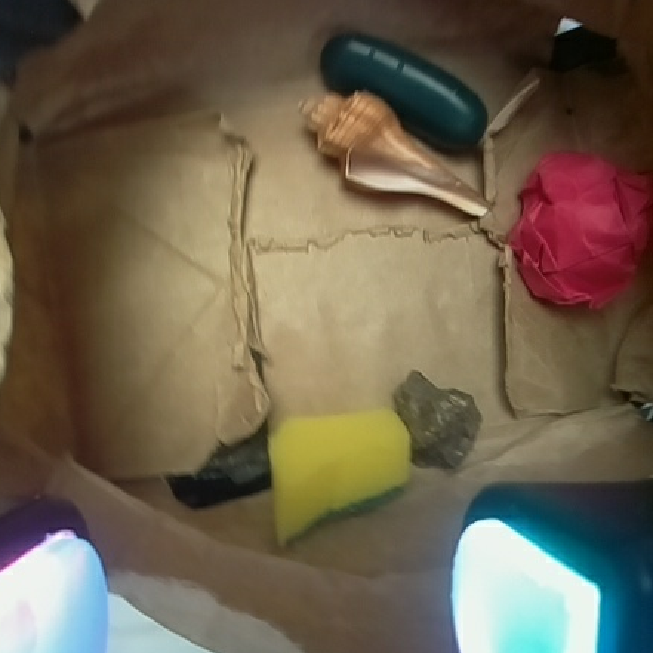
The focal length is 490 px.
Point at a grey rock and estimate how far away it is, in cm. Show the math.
Location: (441, 419)
Opposite edges: (395, 408), (472, 443)
Apparent span = √((472 - 395)² + (443 - 408)²) = 85 px
Real span ≈ 3.2 cm
Depth = focal length × real span / apparent span = 490 × 3.2 / 85 = 18.4 cm
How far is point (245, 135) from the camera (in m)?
0.204
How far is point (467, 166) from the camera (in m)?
0.198
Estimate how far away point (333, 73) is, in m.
0.191
